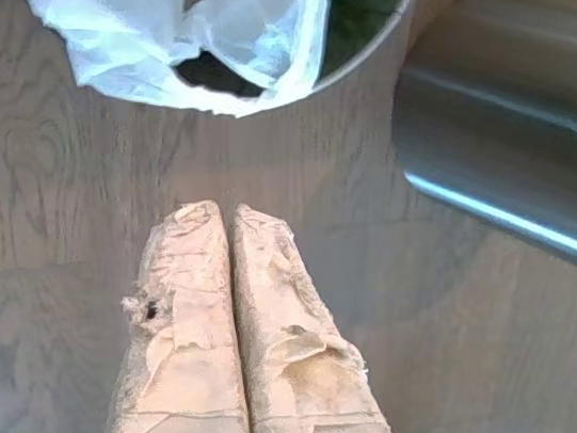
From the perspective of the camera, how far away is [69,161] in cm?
66.2

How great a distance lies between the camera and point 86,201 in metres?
0.680

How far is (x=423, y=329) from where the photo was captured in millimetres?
892

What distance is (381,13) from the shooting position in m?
0.401

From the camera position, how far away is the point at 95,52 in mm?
338

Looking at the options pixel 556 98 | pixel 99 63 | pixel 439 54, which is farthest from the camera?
pixel 439 54

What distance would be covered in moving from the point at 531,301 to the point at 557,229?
371mm

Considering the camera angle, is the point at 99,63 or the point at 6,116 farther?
the point at 6,116

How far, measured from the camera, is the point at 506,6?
0.716 m

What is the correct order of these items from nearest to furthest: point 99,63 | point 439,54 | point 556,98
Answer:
point 99,63
point 556,98
point 439,54

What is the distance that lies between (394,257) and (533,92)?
278mm

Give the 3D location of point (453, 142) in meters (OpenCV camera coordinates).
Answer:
(0.151, -0.068, 0.693)

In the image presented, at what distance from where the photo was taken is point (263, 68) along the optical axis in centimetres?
35.3

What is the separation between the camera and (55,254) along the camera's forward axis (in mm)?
684

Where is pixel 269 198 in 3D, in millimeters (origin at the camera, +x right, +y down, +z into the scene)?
(-23, -18, 753)

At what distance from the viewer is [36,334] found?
2.309 ft

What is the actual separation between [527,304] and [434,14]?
1.284 feet

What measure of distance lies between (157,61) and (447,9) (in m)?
0.501

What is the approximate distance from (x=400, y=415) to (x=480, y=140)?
0.429 m

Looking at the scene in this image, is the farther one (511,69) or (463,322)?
(463,322)

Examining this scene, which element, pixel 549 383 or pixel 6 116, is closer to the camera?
pixel 6 116

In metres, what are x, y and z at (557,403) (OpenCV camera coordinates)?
(0.369, 0.264, 1.024)

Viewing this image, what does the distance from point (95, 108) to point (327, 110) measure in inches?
9.50
